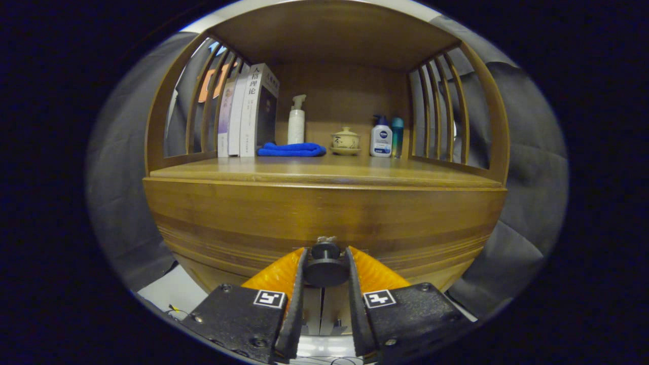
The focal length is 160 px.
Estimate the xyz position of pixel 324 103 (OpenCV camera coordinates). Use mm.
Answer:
(-13, -279, 429)

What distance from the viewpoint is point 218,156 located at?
1.043 ft

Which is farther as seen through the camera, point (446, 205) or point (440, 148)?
point (440, 148)

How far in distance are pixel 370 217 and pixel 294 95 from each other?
1.537 feet

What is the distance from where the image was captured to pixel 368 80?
1.341ft

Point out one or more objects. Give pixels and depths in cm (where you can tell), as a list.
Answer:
- white pump bottle [296, 122]: 40.5 cm
- tabletop [324, 173]
- white lotion bottle [380, 137]: 42.1 cm
- small ceramic lidded cup [346, 140]: 38.6 cm
- folded blue cloth [291, 150]: 33.1 cm
- wooden drawer [324, 217]: 13.9 cm

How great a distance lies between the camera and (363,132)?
1.484 feet

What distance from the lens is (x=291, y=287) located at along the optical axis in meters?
0.081

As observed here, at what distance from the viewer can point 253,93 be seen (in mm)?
280

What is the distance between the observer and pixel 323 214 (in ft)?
0.452

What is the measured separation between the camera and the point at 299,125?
1.346 ft

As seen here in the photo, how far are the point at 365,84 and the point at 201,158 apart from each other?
0.512m

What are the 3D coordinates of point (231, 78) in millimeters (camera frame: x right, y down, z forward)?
(-245, -309, 262)

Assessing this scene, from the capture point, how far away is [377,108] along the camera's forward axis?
43.4 centimetres

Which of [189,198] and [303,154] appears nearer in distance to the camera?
[189,198]

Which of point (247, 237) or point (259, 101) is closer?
point (247, 237)

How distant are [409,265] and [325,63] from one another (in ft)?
2.063

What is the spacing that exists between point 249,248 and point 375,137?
1.369 ft
